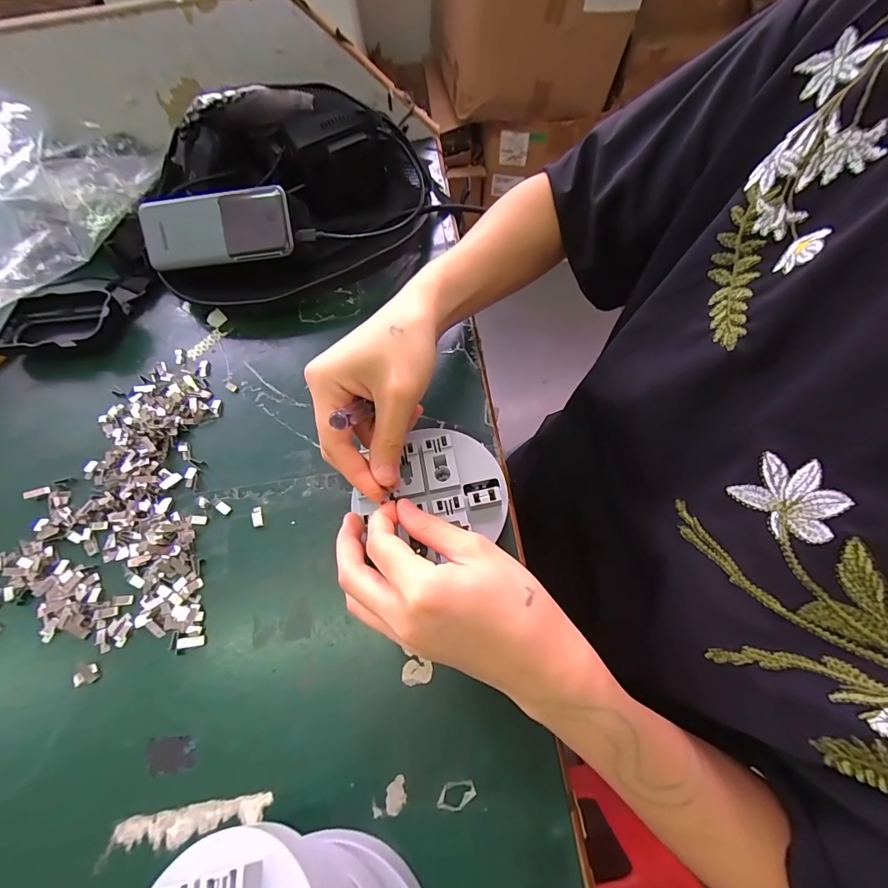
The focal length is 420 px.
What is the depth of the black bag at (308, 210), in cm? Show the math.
Opposite edges: (141, 205), (440, 203)
True size ≈ 26.5 cm
Apparent size = √((440 - 141)² + (205 - 203)²) = 299 px
Depth = focal length × true size / apparent size = 420 × 26.5 / 299 = 37.2 cm
